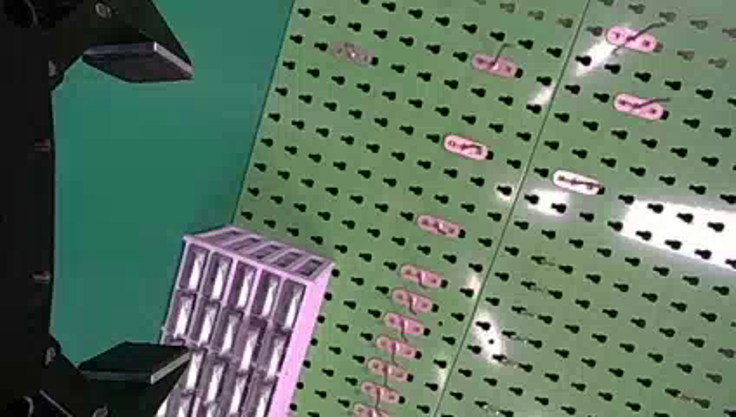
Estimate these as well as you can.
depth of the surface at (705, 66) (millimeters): 606
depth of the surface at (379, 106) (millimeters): 684
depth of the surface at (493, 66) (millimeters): 650
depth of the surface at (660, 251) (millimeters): 642
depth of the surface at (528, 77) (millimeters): 644
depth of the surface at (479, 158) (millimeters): 667
